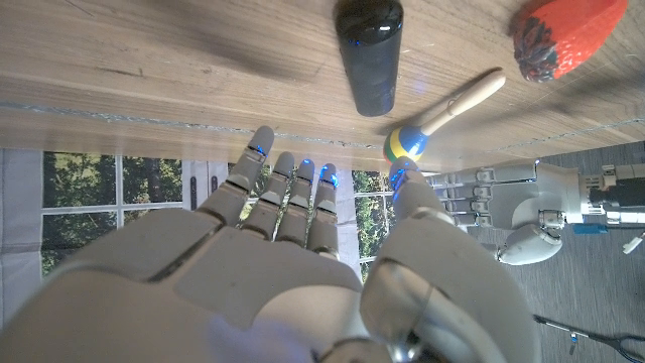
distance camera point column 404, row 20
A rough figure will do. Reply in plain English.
Its depth is about 15 centimetres.
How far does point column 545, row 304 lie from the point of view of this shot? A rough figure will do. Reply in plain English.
Point column 545, row 304 sits about 153 centimetres away.
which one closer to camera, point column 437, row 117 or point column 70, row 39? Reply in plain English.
Pretty sure it's point column 70, row 39.
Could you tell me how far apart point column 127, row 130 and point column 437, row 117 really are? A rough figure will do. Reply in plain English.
Best guess: 42 centimetres.
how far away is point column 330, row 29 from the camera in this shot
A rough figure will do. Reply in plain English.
I'd estimate 15 centimetres.
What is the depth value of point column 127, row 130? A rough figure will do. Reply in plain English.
The camera is 32 centimetres from point column 127, row 130.
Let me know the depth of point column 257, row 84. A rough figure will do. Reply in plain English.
Roughly 21 centimetres.
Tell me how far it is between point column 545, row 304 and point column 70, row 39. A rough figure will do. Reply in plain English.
approx 231 centimetres
